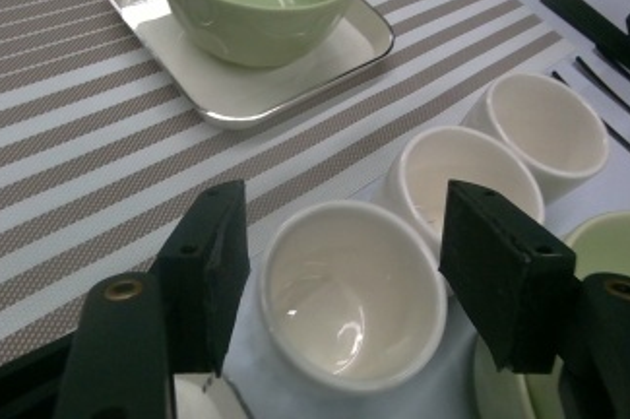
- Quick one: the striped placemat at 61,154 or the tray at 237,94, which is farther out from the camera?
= tray
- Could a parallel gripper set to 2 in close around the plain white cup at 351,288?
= Nope.
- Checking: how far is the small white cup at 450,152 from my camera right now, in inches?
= 7.5
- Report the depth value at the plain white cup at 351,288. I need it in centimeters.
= 19.4
